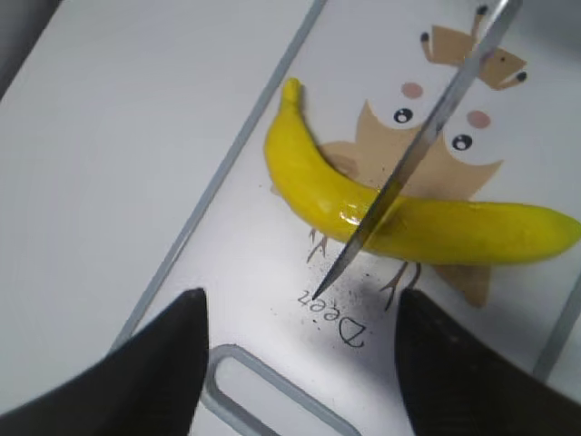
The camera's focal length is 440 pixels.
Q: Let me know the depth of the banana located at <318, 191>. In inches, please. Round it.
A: 10
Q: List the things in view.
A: Banana, deer drawing, pointed grey object, gripper fingers
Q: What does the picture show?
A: A yellow banana lies on a white surface printed with a cartoon deer, with a long, pointed grey object above it and dark, blurry gripper fingers at the bottom edge.
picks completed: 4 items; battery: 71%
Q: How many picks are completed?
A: 4 items have been picked so far.
